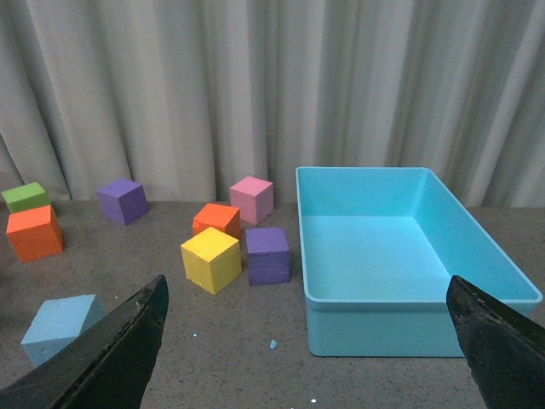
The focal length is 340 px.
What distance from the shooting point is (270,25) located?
57.9cm

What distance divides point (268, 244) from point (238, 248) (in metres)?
0.045

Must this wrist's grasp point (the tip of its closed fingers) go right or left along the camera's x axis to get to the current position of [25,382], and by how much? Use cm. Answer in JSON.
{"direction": "left", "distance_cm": 5.3}

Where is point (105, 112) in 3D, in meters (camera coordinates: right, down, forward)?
(-0.304, -0.174, 0.610)

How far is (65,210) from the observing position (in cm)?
67.6

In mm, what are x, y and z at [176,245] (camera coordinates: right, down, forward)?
(-163, 63, 574)

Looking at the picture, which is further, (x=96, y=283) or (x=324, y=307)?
(x=96, y=283)

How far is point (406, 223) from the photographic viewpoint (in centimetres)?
62.0

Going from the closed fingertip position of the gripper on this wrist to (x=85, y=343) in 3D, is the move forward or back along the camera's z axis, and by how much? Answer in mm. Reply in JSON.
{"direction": "back", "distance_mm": 30}

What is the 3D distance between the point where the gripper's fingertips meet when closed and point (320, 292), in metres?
0.386

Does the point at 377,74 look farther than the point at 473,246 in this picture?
Yes

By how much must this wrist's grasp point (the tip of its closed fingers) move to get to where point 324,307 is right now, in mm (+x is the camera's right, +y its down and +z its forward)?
(42, 73, 227)

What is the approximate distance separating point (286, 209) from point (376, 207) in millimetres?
173

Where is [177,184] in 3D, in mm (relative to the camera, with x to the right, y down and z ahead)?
(-195, -50, 693)

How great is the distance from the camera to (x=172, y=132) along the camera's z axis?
0.632m

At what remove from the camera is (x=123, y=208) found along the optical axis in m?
0.611

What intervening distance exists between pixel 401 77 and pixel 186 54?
1.215 ft

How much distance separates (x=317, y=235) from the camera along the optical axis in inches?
23.22

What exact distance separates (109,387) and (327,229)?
1.808 ft

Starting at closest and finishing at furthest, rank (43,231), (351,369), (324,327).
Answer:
(324,327) → (351,369) → (43,231)

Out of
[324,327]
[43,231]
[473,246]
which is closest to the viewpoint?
[324,327]

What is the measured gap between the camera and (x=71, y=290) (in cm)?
48.5

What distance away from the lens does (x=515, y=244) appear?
22.86 inches

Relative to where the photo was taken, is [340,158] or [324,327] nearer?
[324,327]

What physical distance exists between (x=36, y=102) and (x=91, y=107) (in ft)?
0.379

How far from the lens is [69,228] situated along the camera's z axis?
62.3cm

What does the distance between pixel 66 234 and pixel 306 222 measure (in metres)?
0.435
